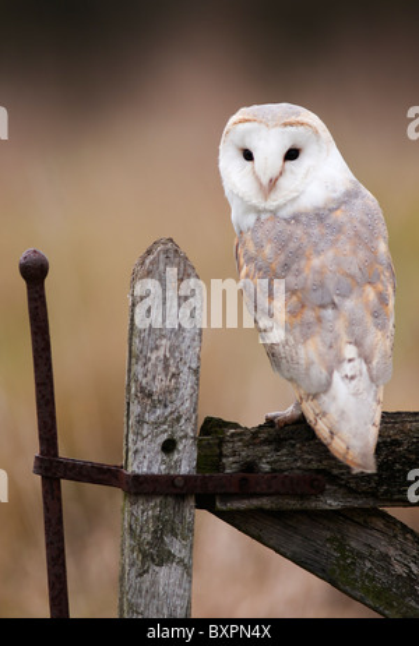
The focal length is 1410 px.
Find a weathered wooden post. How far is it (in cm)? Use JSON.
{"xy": [161, 431], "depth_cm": 119.3}
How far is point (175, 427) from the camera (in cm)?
119.6
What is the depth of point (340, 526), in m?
1.28
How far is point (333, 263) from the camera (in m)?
1.25
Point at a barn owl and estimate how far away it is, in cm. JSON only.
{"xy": [314, 271], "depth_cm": 125.1}
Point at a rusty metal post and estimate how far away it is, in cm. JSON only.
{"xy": [48, 430], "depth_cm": 122.9}
